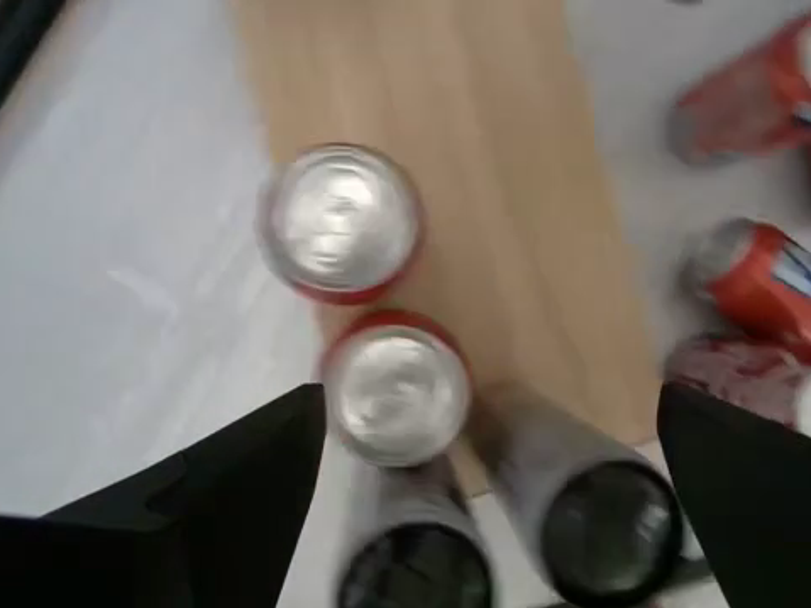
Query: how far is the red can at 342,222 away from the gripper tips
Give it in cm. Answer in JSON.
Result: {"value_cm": 11.6}
